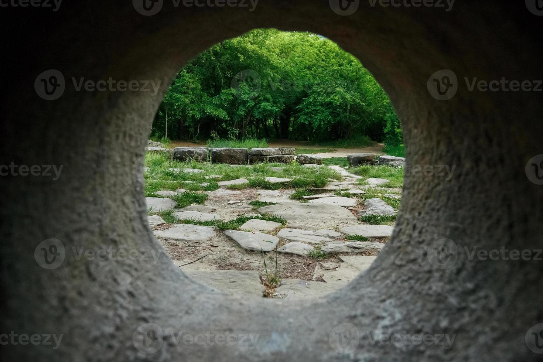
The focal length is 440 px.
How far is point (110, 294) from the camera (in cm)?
211.5
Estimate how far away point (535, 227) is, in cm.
201.1
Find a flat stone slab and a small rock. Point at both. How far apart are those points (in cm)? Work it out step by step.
Flat stone slab: at (310, 214), depth ≈ 436.1 cm
Small rock: at (253, 240), depth ≈ 350.7 cm
Gap in the image plane ≈ 55.7 cm
Depth gap = 436.1 - 350.7 = 85.4 cm
Total distance = sqrt(gap in the image plane^2 + depth gap^2) = sqrt(55.7^2 + 85.4^2) = 102.0 cm
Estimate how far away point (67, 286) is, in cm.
202.4
